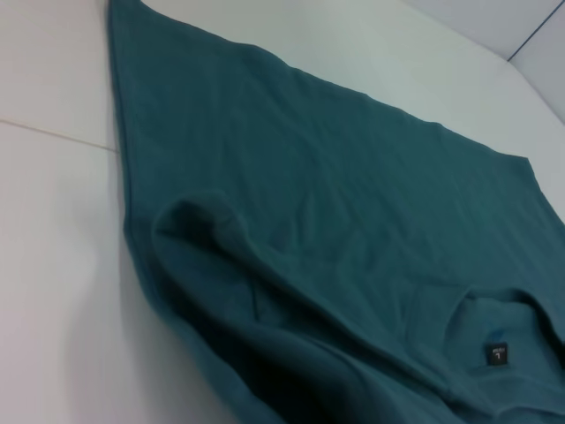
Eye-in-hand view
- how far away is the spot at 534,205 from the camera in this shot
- around 60.6 cm
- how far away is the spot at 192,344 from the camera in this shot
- around 24.4 cm
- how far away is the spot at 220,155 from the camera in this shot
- around 35.7 cm
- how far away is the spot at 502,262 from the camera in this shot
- around 47.3 cm
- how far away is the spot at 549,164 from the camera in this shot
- around 75.1 cm
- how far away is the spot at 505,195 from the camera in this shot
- around 58.1 cm
